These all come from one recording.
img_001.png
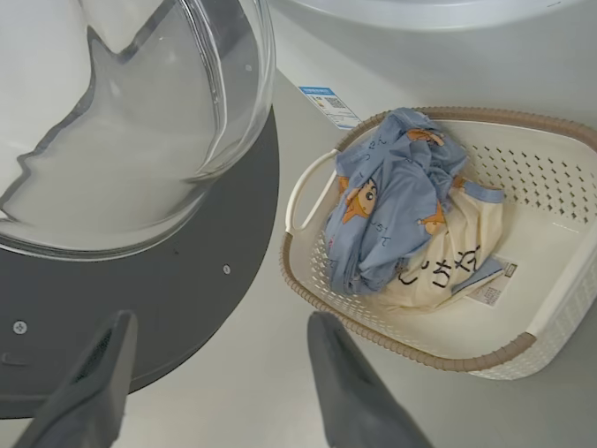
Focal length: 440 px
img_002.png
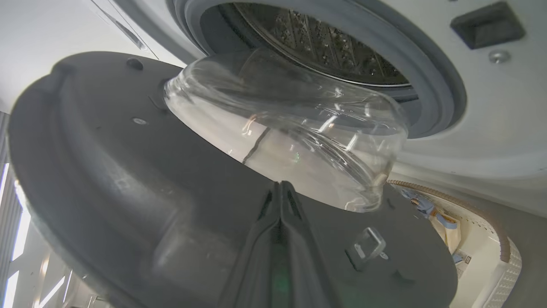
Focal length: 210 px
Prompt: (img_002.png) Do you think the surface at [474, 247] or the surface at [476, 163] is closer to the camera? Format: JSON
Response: {"value": "surface at [476, 163]"}

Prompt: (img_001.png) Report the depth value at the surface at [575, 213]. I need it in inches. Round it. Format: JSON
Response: {"value_in": 18}

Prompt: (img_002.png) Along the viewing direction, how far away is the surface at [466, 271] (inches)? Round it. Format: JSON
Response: {"value_in": 15}

